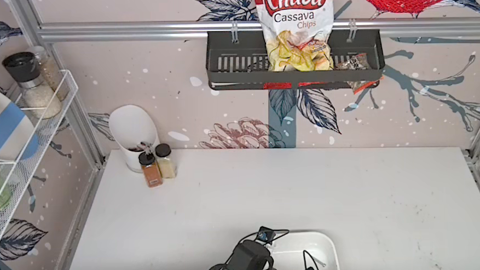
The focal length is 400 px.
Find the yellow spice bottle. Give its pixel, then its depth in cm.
(165, 159), 112.1 cm
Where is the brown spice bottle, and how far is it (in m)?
(153, 176), 1.129 m
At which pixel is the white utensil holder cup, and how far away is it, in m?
(132, 127), 1.129 m
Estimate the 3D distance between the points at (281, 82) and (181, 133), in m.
0.45
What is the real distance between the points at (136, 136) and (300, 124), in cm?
48.5
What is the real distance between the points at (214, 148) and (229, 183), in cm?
16.1
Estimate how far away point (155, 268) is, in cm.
99.9
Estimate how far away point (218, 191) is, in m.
1.15
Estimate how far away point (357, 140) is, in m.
1.25
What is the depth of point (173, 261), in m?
1.00
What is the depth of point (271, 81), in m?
0.91
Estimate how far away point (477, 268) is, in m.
0.99
